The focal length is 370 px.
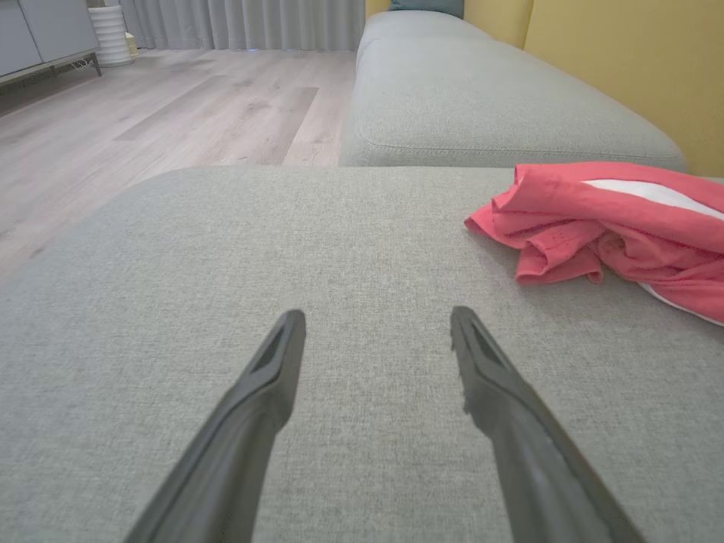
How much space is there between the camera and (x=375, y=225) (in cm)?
28.1

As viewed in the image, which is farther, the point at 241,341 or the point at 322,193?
the point at 322,193

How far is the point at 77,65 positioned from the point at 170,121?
160.0 centimetres

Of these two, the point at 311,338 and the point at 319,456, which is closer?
the point at 319,456

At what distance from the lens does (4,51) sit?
1.77 metres

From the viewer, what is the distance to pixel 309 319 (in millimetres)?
207

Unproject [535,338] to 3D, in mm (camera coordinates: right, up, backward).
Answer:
(92, -35, -190)

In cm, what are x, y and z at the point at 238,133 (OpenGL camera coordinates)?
(-51.1, 57.5, -156.4)

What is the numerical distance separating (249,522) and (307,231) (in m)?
0.23

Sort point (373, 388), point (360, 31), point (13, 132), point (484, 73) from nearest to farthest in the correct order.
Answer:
point (373, 388)
point (484, 73)
point (13, 132)
point (360, 31)

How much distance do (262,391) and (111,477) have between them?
0.403ft

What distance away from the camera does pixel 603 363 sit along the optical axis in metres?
0.18

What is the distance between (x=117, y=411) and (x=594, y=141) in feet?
2.13

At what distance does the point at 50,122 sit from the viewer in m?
1.68

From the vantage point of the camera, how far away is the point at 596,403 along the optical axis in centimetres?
16.1

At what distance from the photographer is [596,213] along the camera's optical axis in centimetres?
18.6

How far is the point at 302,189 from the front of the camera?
344 millimetres

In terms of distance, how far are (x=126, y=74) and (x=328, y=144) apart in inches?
75.44

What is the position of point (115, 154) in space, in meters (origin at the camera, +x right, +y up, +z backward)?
(-0.907, 0.432, -1.378)

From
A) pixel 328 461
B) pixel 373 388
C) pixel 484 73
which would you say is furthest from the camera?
pixel 484 73

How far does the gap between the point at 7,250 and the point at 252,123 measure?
3.412 feet

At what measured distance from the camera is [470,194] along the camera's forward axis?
0.32 metres

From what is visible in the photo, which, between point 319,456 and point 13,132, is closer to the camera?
point 319,456
